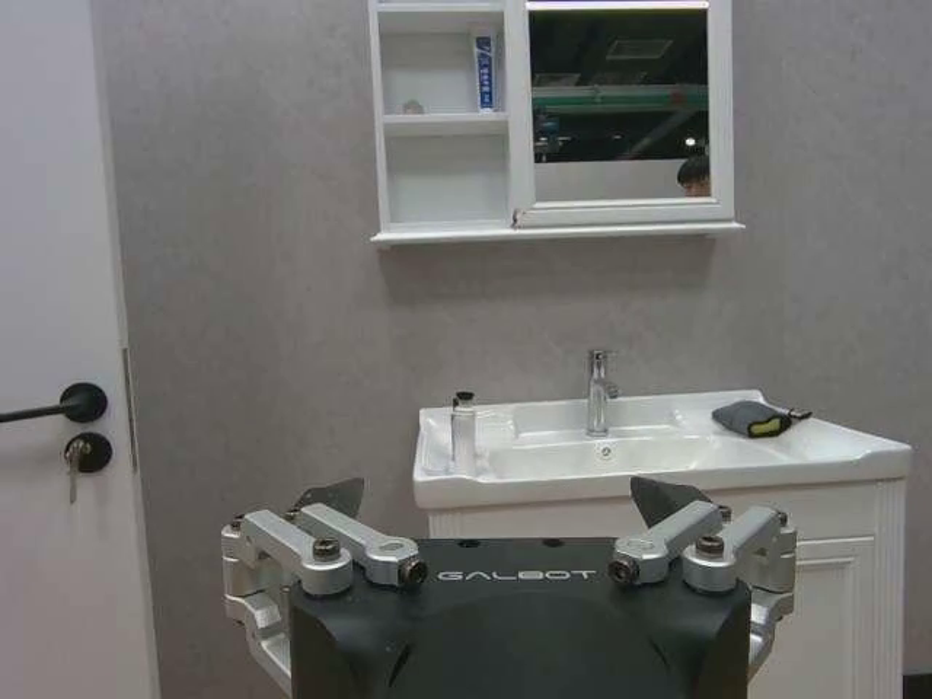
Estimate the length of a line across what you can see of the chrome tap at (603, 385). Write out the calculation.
True size ~ 19.2 cm
Opposite edges: (603, 350), (603, 436)
Size in pixels = 436 - 350 = 86 px
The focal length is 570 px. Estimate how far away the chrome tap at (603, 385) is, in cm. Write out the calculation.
Distance = focal length * true size / size in pixels = 570 * 19.2 / 86 = 127.3 cm
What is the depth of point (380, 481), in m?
1.316
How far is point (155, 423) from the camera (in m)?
1.276
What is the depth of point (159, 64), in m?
1.214
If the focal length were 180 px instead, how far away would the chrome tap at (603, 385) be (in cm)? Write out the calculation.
Distance = focal length * true size / size in pixels = 180 * 19.2 / 86 = 40.2 cm
